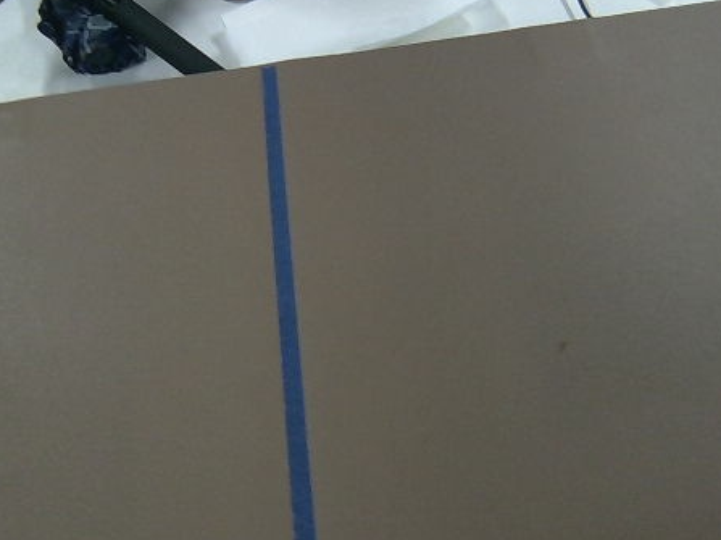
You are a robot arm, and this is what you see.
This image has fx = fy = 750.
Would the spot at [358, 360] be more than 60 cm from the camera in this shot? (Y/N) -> N
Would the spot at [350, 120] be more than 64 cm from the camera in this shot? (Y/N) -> N
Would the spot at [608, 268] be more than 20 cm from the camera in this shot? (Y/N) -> Y
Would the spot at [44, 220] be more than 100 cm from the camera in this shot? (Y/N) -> N
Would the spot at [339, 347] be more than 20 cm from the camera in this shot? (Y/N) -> Y
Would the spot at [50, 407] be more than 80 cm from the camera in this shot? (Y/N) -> N
